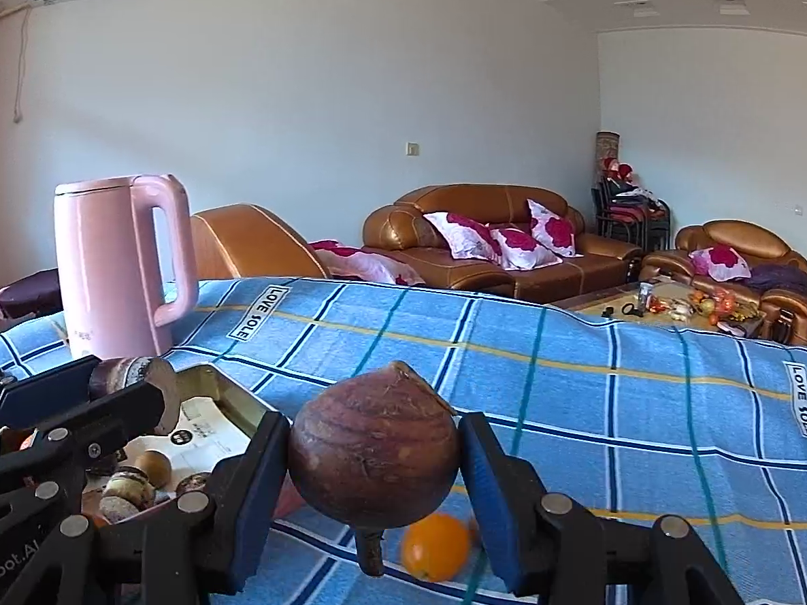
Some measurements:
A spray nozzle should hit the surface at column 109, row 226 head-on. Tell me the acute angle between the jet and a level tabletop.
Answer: approx. 1 degree
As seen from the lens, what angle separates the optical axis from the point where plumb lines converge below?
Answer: approx. 70 degrees
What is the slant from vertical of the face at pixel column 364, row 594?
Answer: approx. 90 degrees
